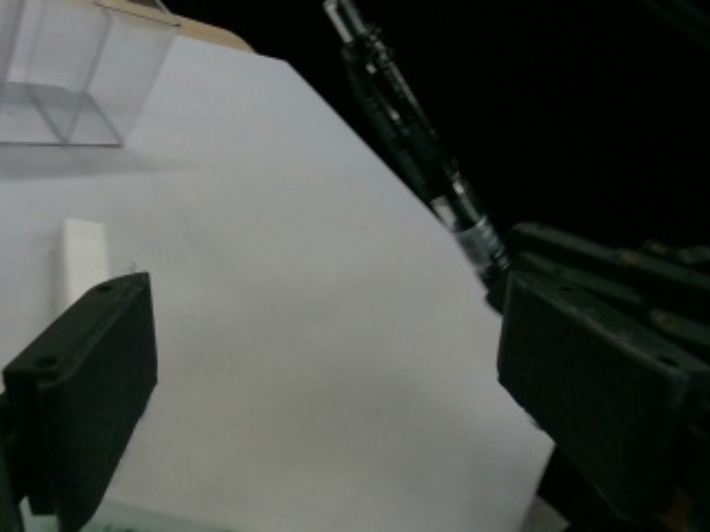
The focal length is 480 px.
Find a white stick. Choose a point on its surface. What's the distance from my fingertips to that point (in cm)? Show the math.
Where the fingertips would meet: at (331, 298), depth: about 11.4 cm
White stick: at (85, 258), depth: about 20.6 cm
Forward = object depth - fingertip depth = 20.6 - 11.4 = 9.2 cm
Right of the fingertips: about -9.7 cm
Down from the fingertips: about -1.1 cm
Distance = sqrt(forward^2 + right^2 + down^2) = sqrt(9.2^2 + (-9.7)^2 + (-1.1)^2) = 13.4 cm
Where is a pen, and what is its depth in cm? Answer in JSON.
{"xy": [409, 123], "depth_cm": 13.1}
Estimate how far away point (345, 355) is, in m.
0.293
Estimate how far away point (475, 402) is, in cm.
33.8
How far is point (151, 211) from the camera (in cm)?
28.3
